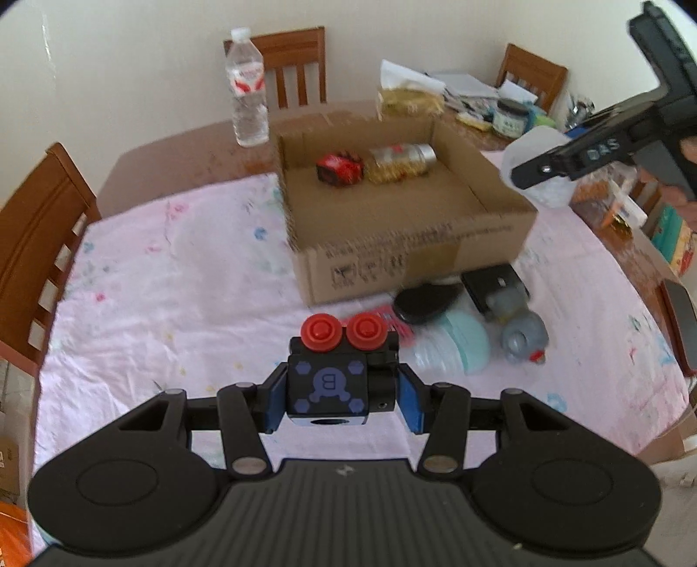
Estimate the camera's range to the grey bottle at (520, 336).
About 24.0cm

Report the depth value at the surface at (115, 183).
About 48.8cm

From this vantage point, how far off is the gold tissue pack at (409, 102)?
About 54.3cm

Please identify which of the cardboard box at (414, 261) and the surface at (465, 405) is nearest the camera.
The surface at (465, 405)

From the camera, how far is the surface at (225, 444)?
About 6.7cm

Please compute the straight-line distance between the gold tissue pack at (409, 102) and the grey bottle at (520, 336).
About 50.5cm

